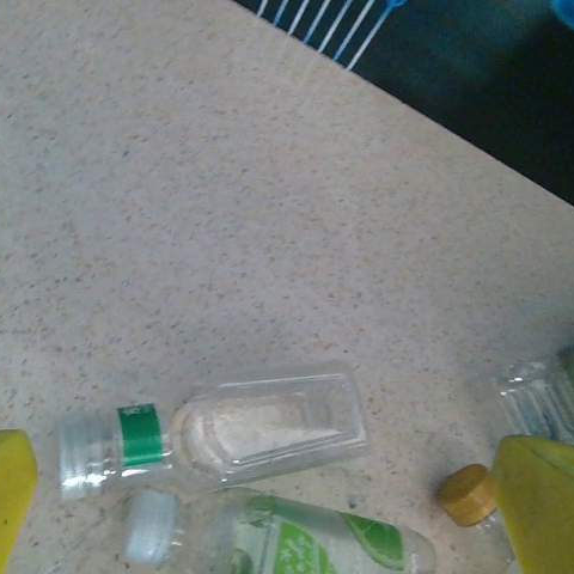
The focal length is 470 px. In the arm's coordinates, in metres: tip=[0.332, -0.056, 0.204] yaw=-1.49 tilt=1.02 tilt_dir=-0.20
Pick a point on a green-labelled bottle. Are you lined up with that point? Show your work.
Green-labelled bottle: pixel (292, 538)
Where the gripper would land, going straight down: (116, 503)
Gap right in the image ~ 0.076 m
Gap up in the image ~ -0.016 m
Image right, in the arm's axes = (cos(yaw), sin(yaw)) = (cos(-1.49), sin(-1.49)) = (0.081, -0.997)
Image up, in the arm's axes = (-sin(yaw), cos(yaw)) = (0.997, 0.081)
Move = gap right * image right + gap up * image up = 0.076 * (0.081, -0.997) + (-0.016) * (0.997, 0.081) = (-0.010, -0.077) m
Goal = tip + move = (0.332, -0.056) + (-0.010, -0.077) = (0.322, -0.133) m
Distance to move = sqrt((-0.010)**2 + (-0.077)**2) = 0.078 m
Lined up (within 0.02 m)? 0.078 >= 0.02, so no
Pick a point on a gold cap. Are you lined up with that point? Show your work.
Gold cap: pixel (465, 494)
Where the gripper would land, going straight down: (116, 503)
Gap right in the image ~ 0.208 m
Gap up in the image ~ 0.009 m
Image right, in the arm's axes = (cos(yaw), sin(yaw)) = (cos(-1.49), sin(-1.49)) = (0.081, -0.997)
Image up, in the arm's axes = (-sin(yaw), cos(yaw)) = (0.997, 0.081)
Move = gap right * image right + gap up * image up = 0.208 * (0.081, -0.997) + 0.009 * (0.997, 0.081) = (0.026, -0.207) m
Goal = tip + move = (0.332, -0.056) + (0.026, -0.207) = (0.358, -0.263) m
Distance to move = sqrt(0.026**2 + (-0.207)**2) = 0.209 m
Lined up (within 0.02 m)? 0.209 >= 0.02, so no
